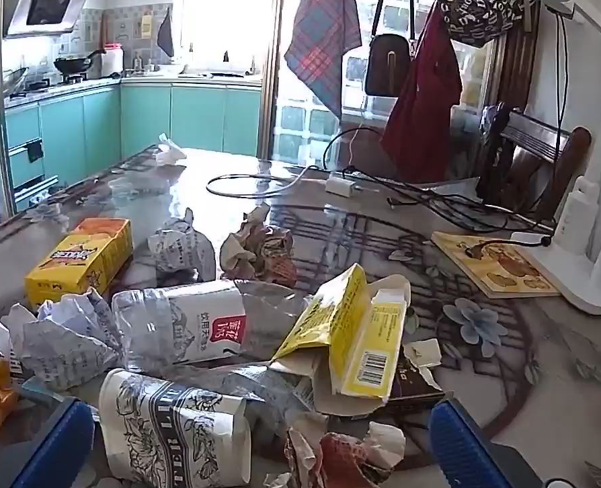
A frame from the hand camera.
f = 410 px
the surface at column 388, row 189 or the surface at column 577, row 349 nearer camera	the surface at column 577, row 349
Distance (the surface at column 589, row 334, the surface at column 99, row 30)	389.6 cm
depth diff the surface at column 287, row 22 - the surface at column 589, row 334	75.5 cm
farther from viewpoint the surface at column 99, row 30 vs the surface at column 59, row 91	the surface at column 99, row 30
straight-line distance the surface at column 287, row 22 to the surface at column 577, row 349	116.5 cm
